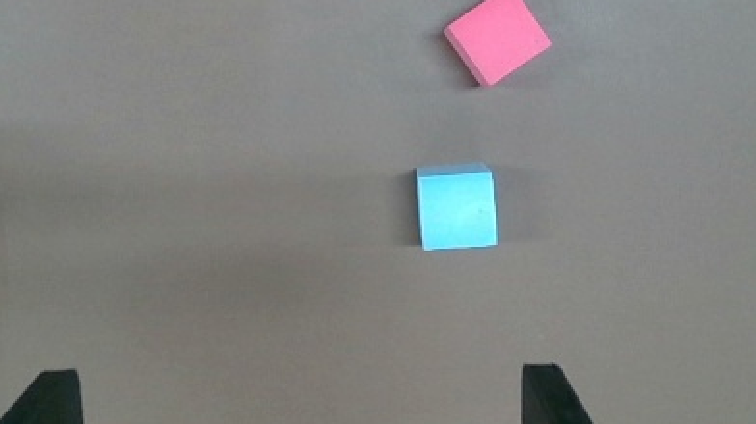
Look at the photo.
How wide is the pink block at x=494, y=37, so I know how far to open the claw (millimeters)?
Somewhere near 64 millimeters.
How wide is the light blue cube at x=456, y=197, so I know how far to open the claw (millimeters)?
Somewhere near 62 millimeters.
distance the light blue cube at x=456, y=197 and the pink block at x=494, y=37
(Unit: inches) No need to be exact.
About 5 inches, straight-line.
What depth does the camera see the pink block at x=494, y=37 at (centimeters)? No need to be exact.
59 centimeters, roughly.
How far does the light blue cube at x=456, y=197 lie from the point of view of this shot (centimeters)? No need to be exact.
I'd estimate 60 centimeters.
